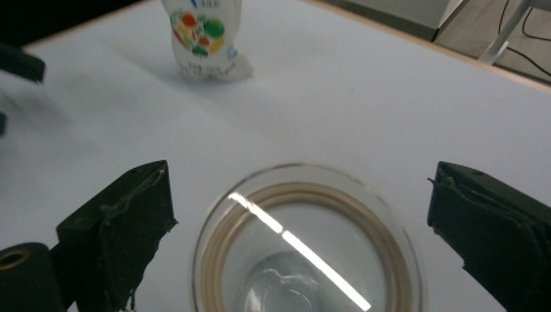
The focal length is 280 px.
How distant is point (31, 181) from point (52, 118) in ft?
0.249

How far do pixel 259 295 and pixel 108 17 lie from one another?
16.99 inches

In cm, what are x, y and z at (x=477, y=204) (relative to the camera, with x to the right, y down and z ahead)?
(5.1, 1.2, 7.1)

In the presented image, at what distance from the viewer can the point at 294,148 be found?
0.257m

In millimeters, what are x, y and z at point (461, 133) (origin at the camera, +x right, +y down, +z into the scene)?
(177, -21, 266)

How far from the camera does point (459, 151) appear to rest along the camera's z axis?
0.253 m

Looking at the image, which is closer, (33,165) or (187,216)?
(187,216)

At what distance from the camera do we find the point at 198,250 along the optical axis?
20.3cm

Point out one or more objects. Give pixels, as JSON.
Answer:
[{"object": "glass", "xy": [306, 247]}]

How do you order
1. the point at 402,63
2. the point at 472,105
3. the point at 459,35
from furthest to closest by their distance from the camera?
1. the point at 459,35
2. the point at 402,63
3. the point at 472,105

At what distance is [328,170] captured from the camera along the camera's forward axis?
0.242 meters

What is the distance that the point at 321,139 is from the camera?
0.264 metres

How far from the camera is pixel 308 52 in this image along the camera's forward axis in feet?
1.142

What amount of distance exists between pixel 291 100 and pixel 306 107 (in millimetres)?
18

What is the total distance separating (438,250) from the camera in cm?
20.0

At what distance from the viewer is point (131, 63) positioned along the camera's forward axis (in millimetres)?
339

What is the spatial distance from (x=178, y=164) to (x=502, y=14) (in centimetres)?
214.9

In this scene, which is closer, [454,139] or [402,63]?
[454,139]
